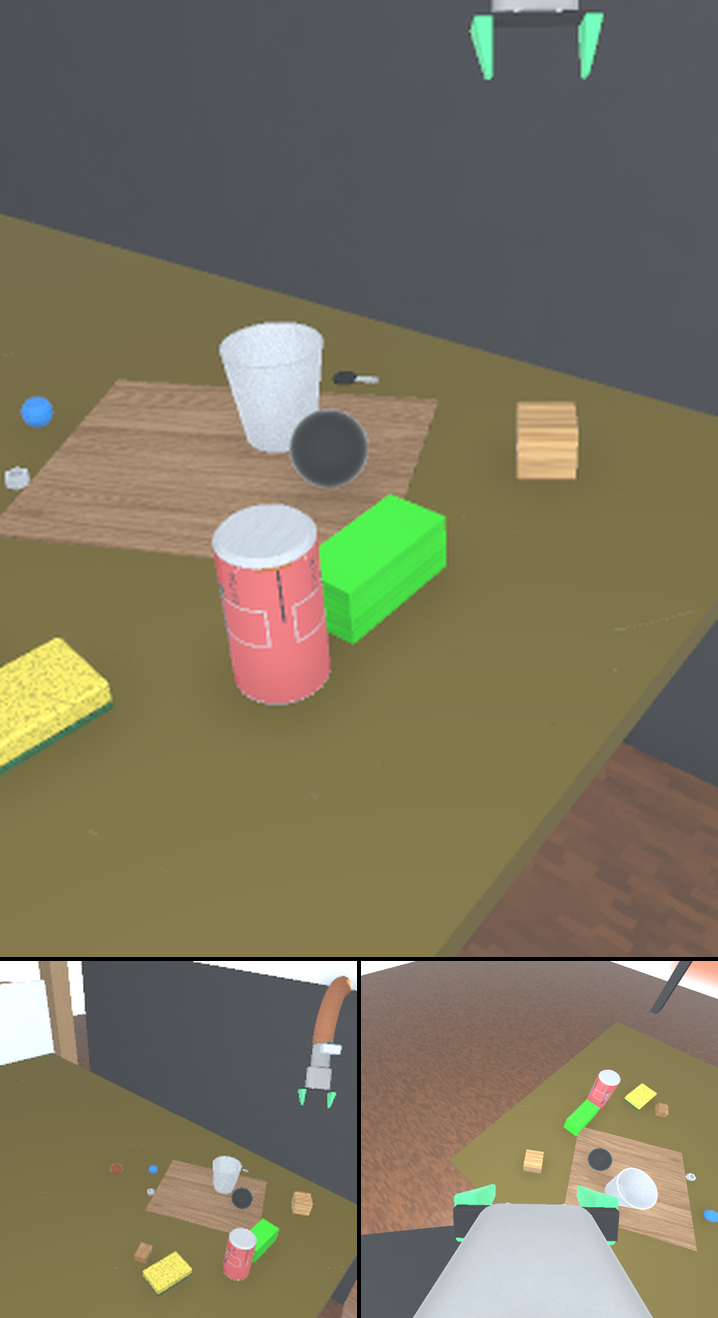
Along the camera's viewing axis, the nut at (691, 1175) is 47.7 centimeters out.
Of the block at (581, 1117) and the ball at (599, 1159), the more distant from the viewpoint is the block.
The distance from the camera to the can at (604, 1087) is 47.9 centimeters.
